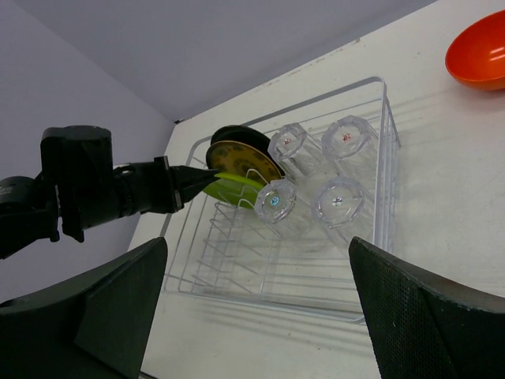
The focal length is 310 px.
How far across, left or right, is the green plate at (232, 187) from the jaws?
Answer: Left 4.3 cm.
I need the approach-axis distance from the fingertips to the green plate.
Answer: Around 26.1 cm.
